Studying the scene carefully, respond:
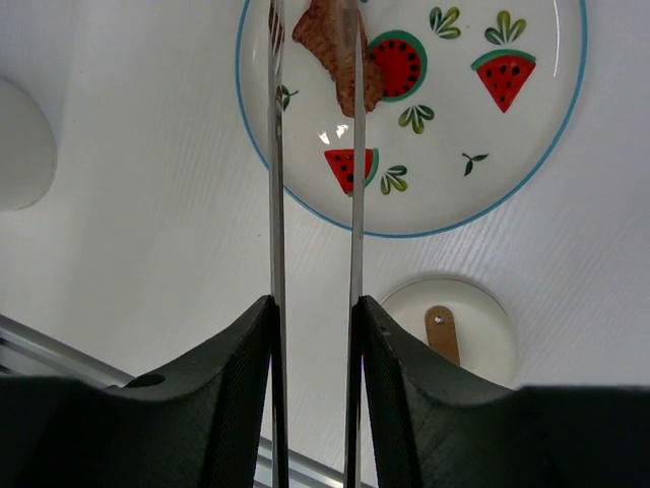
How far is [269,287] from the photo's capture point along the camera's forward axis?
1.004 ft

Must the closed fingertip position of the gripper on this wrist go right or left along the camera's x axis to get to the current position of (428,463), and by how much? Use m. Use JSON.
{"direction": "right", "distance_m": 0.019}

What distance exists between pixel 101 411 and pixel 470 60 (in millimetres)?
264

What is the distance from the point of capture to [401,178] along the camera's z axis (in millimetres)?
266

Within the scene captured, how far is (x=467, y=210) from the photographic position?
257 millimetres

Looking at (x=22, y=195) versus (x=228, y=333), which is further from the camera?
(x=22, y=195)

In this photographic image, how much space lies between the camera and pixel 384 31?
0.243 meters

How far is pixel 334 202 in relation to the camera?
0.273 meters

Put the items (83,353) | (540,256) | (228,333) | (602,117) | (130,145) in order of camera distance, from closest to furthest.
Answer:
(228,333), (602,117), (540,256), (130,145), (83,353)

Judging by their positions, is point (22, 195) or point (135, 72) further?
point (22, 195)

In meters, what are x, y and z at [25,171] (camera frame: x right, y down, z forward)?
(-0.217, -0.055, 0.286)

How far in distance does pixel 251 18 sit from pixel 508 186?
19.1cm

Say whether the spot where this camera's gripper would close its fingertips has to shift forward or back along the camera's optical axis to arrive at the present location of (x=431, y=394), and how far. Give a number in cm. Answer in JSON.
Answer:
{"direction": "back", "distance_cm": 8.5}

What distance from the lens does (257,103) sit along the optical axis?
0.260m

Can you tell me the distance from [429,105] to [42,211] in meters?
0.312

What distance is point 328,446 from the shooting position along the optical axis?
13.59 inches

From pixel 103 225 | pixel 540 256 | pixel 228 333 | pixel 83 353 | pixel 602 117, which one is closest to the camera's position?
pixel 228 333

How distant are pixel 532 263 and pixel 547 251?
13 mm

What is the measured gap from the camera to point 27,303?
35.1 centimetres

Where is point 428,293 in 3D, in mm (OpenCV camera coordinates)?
(72, 32, 277)

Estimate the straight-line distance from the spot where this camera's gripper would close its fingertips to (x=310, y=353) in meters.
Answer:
0.185

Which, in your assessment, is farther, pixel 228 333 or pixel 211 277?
pixel 211 277

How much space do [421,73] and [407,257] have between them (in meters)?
0.123

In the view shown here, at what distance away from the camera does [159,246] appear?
0.315 meters

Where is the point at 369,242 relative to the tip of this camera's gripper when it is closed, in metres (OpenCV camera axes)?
(0.036, -0.024, 0.139)

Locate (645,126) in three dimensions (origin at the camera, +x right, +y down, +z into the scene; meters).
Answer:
(0.197, -0.074, 0.241)
